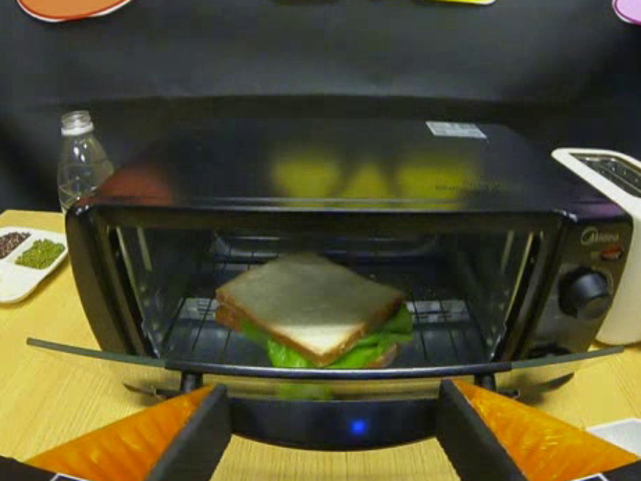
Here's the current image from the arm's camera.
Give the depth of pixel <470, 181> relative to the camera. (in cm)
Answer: approximately 24.1 centimeters
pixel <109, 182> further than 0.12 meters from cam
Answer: yes
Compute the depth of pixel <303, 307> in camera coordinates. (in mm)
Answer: approximately 294 millimeters
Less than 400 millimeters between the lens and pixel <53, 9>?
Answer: no
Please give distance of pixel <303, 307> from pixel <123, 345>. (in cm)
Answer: approximately 12.5 centimeters
